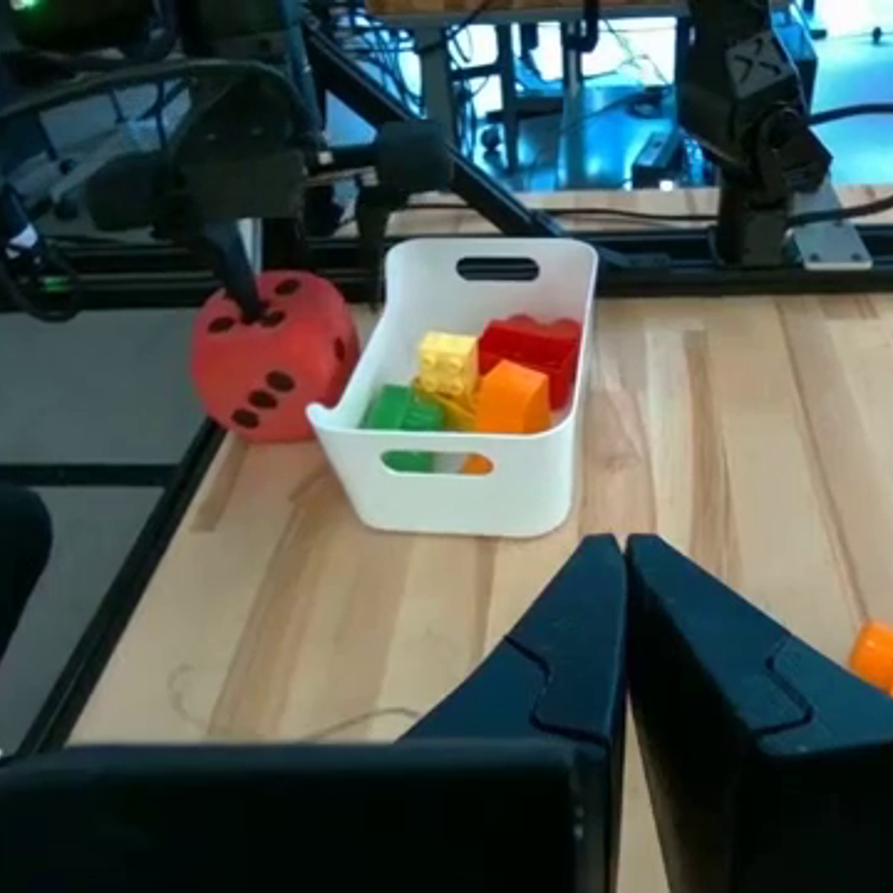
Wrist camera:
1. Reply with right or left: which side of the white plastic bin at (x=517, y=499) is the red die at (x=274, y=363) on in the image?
left
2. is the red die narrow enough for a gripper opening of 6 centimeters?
no
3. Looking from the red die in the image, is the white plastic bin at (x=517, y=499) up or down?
down
